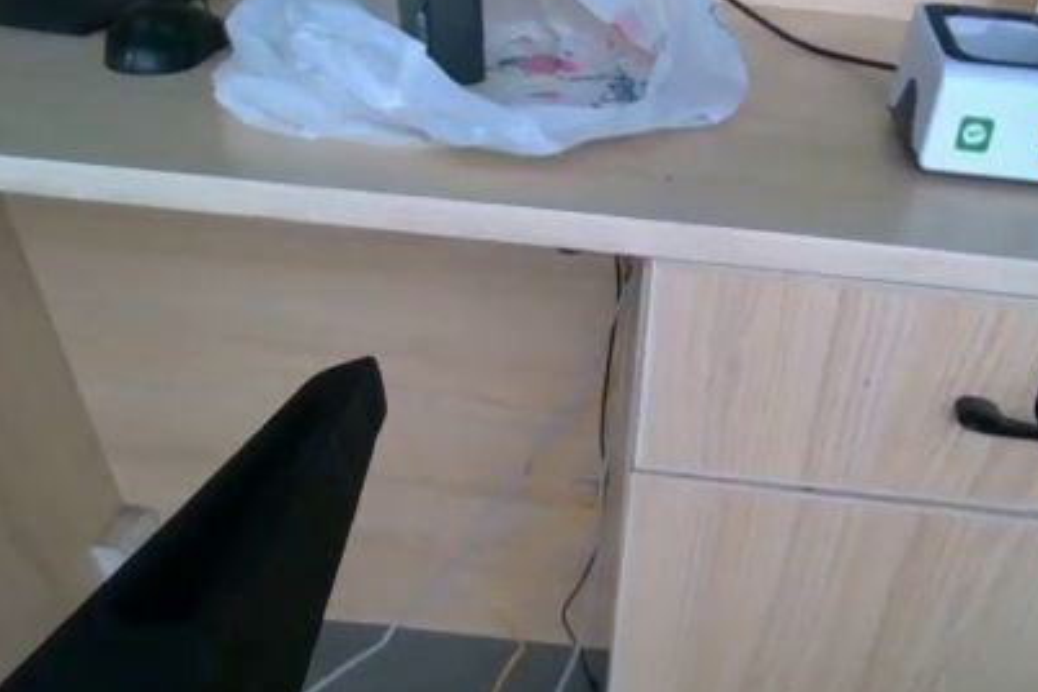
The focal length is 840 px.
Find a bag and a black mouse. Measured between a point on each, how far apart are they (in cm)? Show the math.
Bag: at (613, 52), depth ≈ 56.7 cm
Black mouse: at (166, 37), depth ≈ 50.4 cm
Offset across the image ≈ 26.8 cm
Depth offset = 56.7 − 50.4 = 6.3 cm
Straight-line distance = √(offset across the image² + depth offset²) = √(26.8² + 6.3²) = 27.5 cm
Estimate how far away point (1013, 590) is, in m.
0.51
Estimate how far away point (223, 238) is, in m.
0.93
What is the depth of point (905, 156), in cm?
47.5
